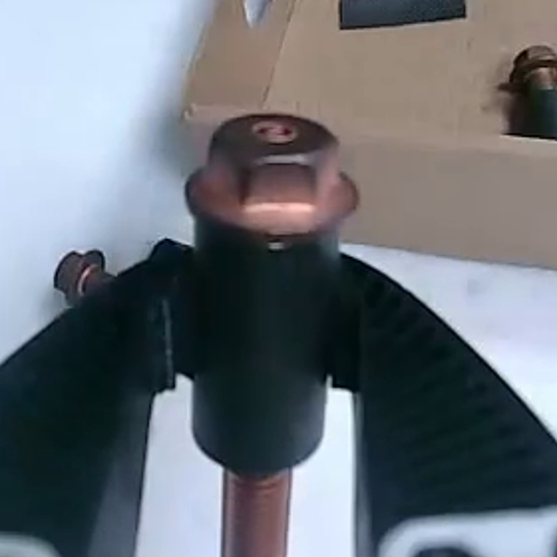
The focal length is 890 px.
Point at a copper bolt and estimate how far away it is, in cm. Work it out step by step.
Position in the image: (257, 502)
Edge pixels: (221, 540), (285, 542)
Size in the image = √((285 - 221)² + (542 - 540)²) = 64 px
True size ≈ 1.0 cm
Distance = focal length × true size / size in the image = 890 × 1.0 / 64 = 13.9 cm
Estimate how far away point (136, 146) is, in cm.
35.0
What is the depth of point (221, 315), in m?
0.124
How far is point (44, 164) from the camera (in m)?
0.352
